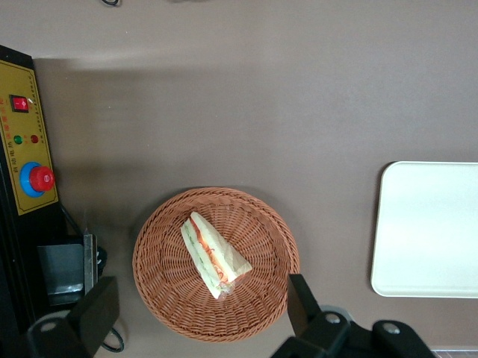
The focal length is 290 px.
Estimate where the sandwich is relative to the camera in 3D, returning x, y, z in cm with axes x forward, y left, z up. -> (44.2, 3.0, -12.8)
